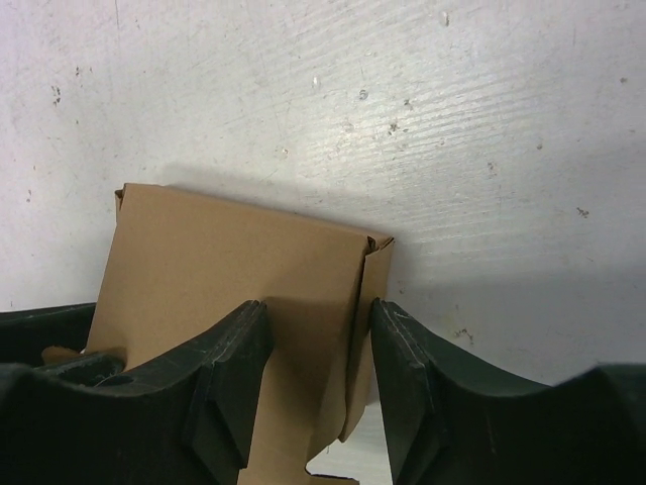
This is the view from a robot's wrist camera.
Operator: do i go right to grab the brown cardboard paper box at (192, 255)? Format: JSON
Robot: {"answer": false}
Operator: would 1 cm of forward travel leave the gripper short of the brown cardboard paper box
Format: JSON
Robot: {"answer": true}
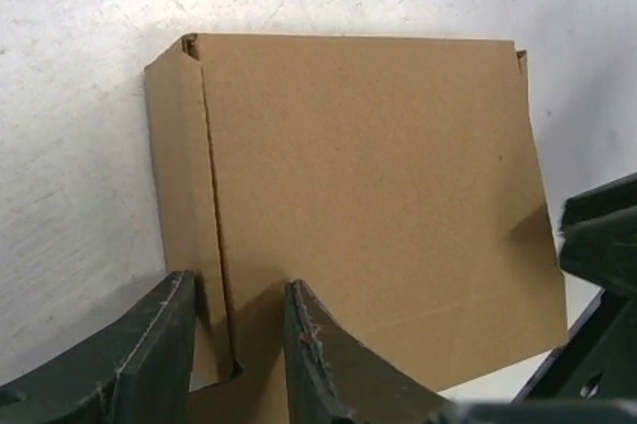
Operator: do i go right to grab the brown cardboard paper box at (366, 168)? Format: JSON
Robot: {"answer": true}
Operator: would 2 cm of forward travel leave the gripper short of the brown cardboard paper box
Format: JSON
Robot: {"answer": true}
